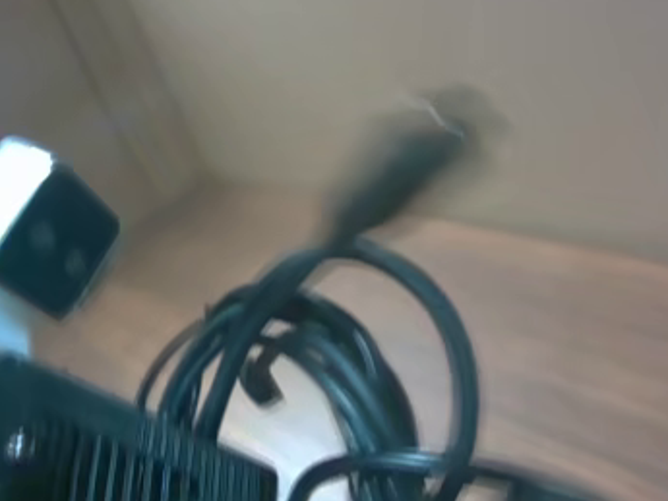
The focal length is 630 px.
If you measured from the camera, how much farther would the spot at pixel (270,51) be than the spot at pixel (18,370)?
~67.5 centimetres

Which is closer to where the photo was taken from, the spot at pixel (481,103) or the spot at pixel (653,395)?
the spot at pixel (653,395)

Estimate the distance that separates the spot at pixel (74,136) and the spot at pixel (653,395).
~82.3 centimetres

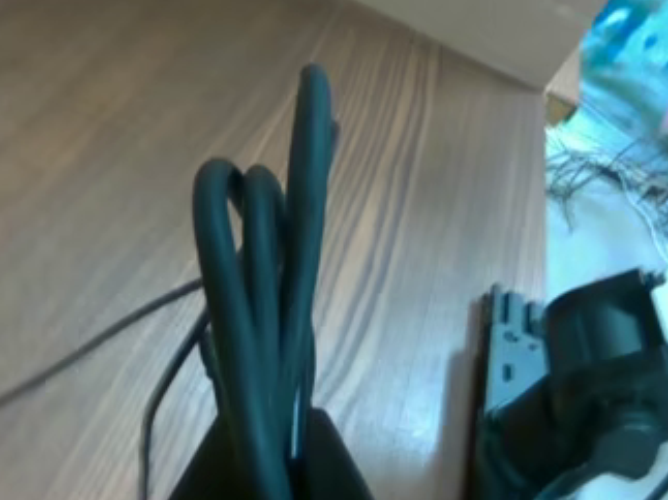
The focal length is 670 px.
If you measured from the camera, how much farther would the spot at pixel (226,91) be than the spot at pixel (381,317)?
~10.1 centimetres

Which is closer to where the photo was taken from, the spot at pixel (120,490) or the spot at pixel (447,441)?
the spot at pixel (120,490)

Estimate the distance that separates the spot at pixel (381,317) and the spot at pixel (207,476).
~45.3 centimetres

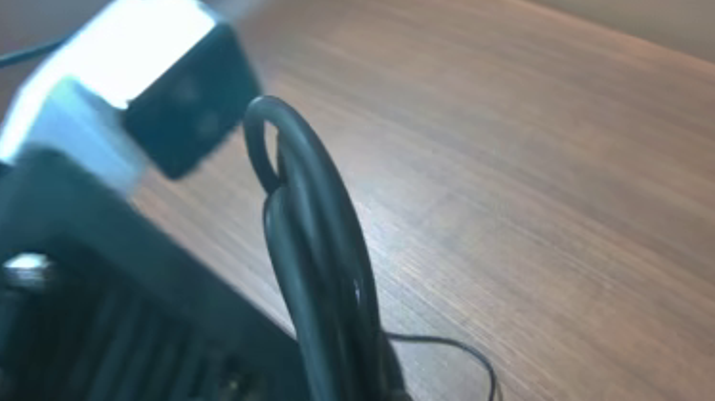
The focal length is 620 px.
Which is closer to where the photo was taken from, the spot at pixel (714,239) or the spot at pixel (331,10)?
the spot at pixel (714,239)

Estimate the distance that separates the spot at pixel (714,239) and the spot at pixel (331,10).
~56.5 centimetres

